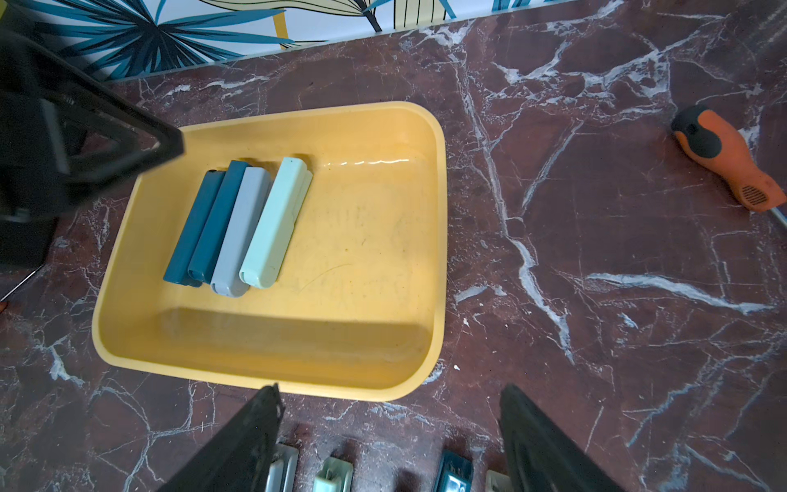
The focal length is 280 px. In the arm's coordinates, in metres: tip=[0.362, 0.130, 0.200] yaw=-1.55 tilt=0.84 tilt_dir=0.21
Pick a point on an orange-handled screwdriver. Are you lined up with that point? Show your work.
Orange-handled screwdriver: pixel (711, 142)
Going straight down, the gripper lands at: (420, 374)
Gap right in the picture ≈ 0.260 m
Gap up in the picture ≈ 0.179 m
Picture right, in the arm's axes = (cos(yaw), sin(yaw)) = (cos(-1.55), sin(-1.55)) = (0.021, -1.000)
Picture up, in the arm's axes = (-sin(yaw), cos(yaw)) = (1.000, 0.021)
Move = gap right × picture right + gap up × picture up = 0.260 × (0.021, -1.000) + 0.179 × (1.000, 0.021) = (0.184, -0.256) m
New position = tip + move = (0.362, 0.130) + (0.184, -0.256) = (0.546, -0.126) m
Length of the move = √(0.184² + (-0.256)²) = 0.315 m
Lined up (within 0.02 m)? 0.315 ≥ 0.02, so no
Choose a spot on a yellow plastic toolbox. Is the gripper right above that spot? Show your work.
Yellow plastic toolbox: pixel (340, 333)
Going straight down, the gripper lands at: (420, 374)
Gap right in the picture ≈ -0.088 m
Gap up in the picture ≈ 0.029 m
Picture right, in the arm's axes = (cos(yaw), sin(yaw)) = (cos(-1.55), sin(-1.55)) = (0.021, -1.000)
Picture up, in the arm's axes = (-sin(yaw), cos(yaw)) = (1.000, 0.021)
Move = gap right × picture right + gap up × picture up = -0.088 × (0.021, -1.000) + 0.029 × (1.000, 0.021) = (0.027, 0.089) m
New position = tip + move = (0.362, 0.130) + (0.027, 0.089) = (0.389, 0.219) m
Length of the move = √(0.027² + 0.089²) = 0.093 m
Lined up (within 0.02 m)? 0.093 ≥ 0.02, so no
